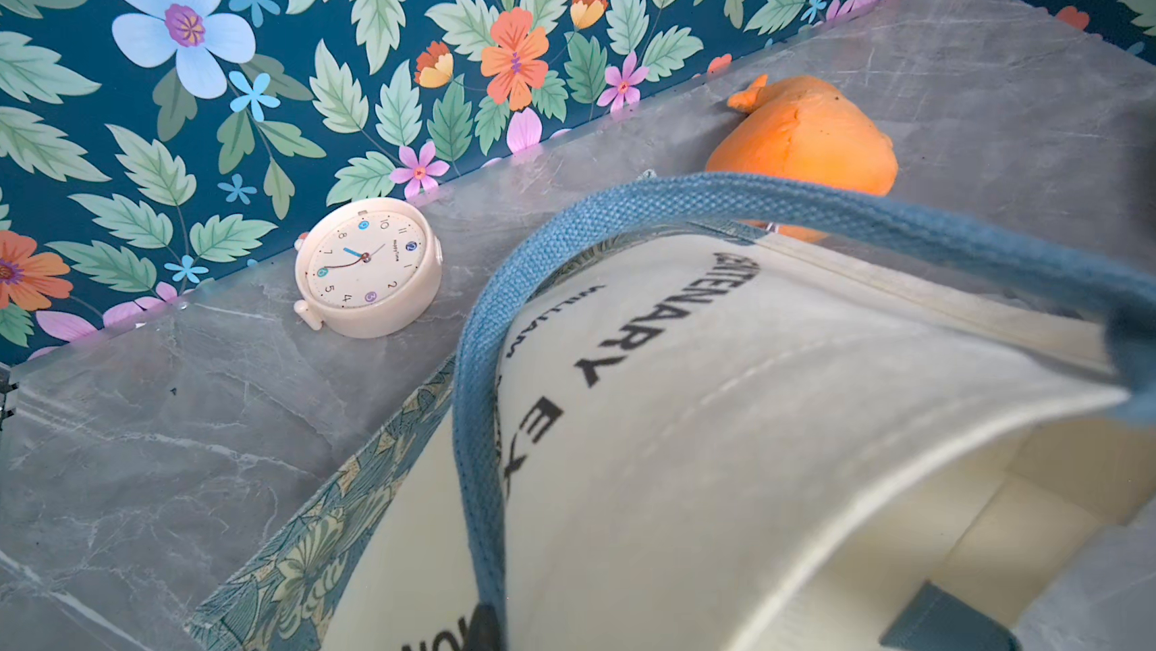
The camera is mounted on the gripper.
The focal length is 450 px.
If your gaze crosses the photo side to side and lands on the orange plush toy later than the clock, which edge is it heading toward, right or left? Right
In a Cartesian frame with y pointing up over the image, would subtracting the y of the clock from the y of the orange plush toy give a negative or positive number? Positive
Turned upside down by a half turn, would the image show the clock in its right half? Yes
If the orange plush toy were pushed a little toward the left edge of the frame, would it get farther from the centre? No
